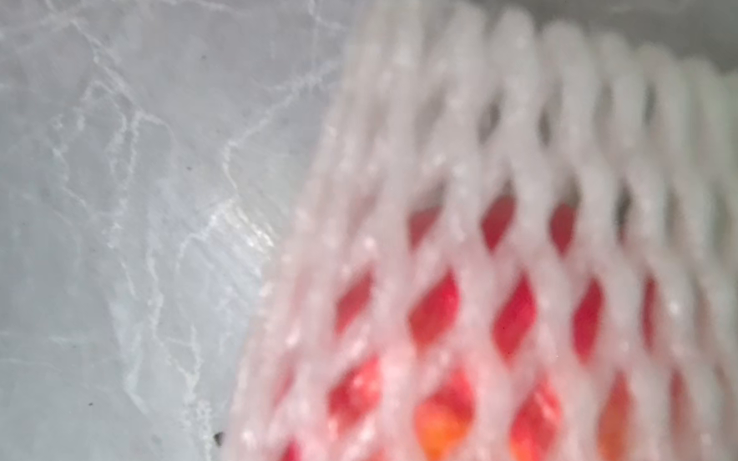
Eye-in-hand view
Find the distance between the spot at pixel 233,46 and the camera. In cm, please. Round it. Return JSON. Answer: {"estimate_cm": 13}
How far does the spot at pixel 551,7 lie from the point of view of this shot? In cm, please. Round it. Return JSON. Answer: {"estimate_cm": 10}
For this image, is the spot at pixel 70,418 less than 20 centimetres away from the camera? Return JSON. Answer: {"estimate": true}
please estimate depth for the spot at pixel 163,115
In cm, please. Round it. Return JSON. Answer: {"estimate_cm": 13}
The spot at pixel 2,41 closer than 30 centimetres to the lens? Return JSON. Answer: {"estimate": true}
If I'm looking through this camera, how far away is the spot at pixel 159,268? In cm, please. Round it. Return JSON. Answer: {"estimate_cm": 13}
